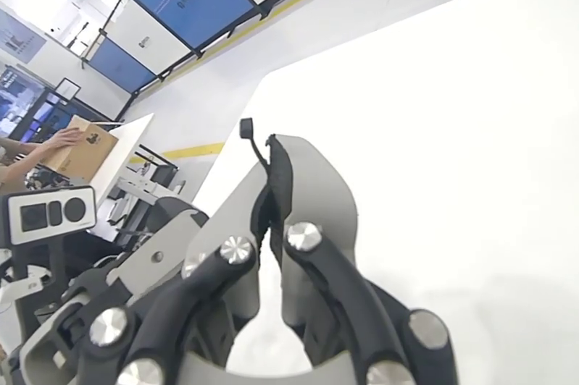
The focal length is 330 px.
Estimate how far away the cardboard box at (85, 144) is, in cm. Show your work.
True span ≈ 28.9 cm
Endpoints: (64, 176), (97, 126)
Span in the image = √((97 − 64)² + (176 − 126)²) = 60 px
Depth = focal length × true span / span in the image = 330 × 28.9 / 60 = 158.9 cm
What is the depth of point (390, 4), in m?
1.723
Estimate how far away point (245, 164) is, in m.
0.571
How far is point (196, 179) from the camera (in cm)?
213.2
